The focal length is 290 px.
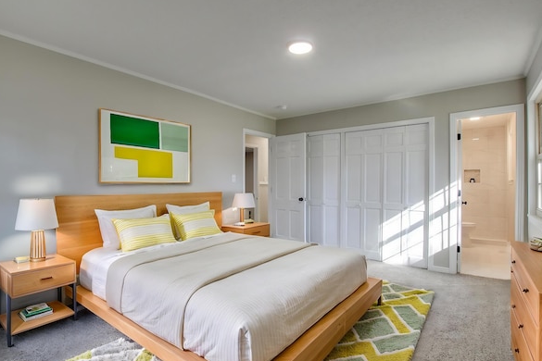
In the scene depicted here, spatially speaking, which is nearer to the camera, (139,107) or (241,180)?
(139,107)

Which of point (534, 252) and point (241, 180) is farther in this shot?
point (241, 180)

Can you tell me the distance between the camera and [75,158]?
9.43 ft

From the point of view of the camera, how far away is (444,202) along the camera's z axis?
12.7ft

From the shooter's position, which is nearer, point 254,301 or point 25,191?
point 254,301

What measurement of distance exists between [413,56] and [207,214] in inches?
112

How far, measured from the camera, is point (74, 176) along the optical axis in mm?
2866

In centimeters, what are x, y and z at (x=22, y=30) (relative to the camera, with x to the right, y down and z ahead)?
(-207, -125, 243)

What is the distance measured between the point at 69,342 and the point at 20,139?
1.78 m

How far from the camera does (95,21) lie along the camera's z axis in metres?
2.30

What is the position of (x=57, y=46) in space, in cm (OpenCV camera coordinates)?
(-199, -125, 272)

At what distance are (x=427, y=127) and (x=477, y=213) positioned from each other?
3.01m

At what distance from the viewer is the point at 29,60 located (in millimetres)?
2607

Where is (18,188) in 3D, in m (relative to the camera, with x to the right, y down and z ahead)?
(-2.21, 0.07, 2.52)

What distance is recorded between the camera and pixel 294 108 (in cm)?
491

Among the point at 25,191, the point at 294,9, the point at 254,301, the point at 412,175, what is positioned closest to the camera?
the point at 254,301

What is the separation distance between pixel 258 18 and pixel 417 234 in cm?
356

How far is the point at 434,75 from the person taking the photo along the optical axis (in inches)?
134

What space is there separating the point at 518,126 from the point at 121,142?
4569 mm

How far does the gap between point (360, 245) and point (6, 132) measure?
4.54 m

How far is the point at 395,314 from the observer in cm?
260

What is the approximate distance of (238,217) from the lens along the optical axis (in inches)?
185

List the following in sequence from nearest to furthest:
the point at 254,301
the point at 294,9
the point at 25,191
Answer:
the point at 254,301 < the point at 294,9 < the point at 25,191
